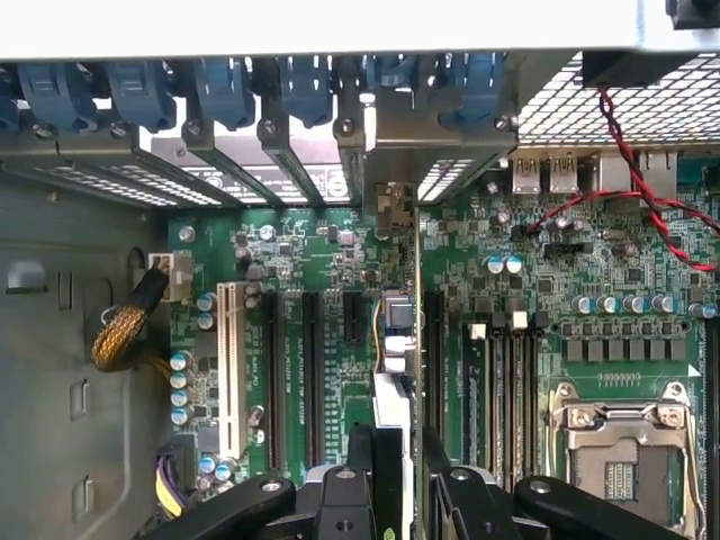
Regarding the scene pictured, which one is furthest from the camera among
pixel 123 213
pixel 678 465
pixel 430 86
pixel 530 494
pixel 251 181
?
pixel 678 465

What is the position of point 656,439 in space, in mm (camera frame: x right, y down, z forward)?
(149, 82, 219)

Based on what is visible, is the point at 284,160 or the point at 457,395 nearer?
the point at 284,160

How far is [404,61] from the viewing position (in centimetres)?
10.7

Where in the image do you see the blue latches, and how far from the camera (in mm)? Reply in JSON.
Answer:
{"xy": [225, 89], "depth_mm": 103}

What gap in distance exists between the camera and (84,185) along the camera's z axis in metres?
0.16

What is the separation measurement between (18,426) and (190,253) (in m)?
0.11

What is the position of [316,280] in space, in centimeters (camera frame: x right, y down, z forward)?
(-2.2, 0.3, 22.8)

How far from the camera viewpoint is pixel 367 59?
11.1 cm

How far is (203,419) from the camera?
9.02 inches

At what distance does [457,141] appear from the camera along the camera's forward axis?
0.385ft

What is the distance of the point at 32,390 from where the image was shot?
0.15 meters

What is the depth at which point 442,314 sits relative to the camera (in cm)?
21.9

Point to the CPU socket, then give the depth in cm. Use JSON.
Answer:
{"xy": [626, 450], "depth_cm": 22.3}

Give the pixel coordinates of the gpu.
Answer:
(393, 395)

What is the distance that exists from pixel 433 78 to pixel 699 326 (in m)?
0.20

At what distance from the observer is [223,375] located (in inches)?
8.62

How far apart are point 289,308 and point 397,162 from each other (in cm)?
11.7

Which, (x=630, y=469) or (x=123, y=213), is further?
(x=630, y=469)

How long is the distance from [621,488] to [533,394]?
67 mm
